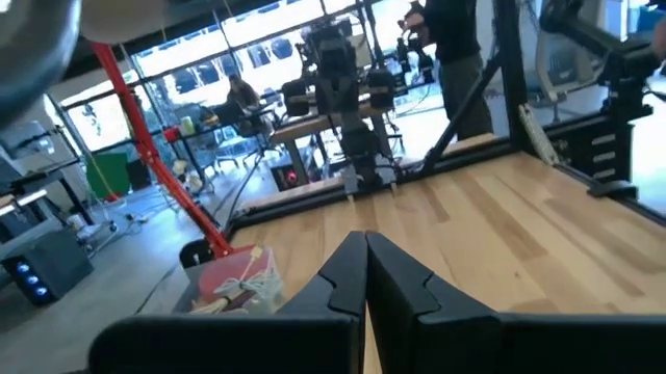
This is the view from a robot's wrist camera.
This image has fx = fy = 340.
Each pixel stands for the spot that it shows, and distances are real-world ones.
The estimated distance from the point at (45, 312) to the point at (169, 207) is 5.2 feet.
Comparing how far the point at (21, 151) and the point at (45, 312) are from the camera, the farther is the point at (21, 151).
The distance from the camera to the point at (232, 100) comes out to 12.4 feet.
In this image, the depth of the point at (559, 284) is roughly 1.3 feet.
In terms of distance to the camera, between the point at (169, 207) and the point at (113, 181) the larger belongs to the point at (113, 181).
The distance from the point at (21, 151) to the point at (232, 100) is 7.1 feet.
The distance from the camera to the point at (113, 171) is 15.5 feet.
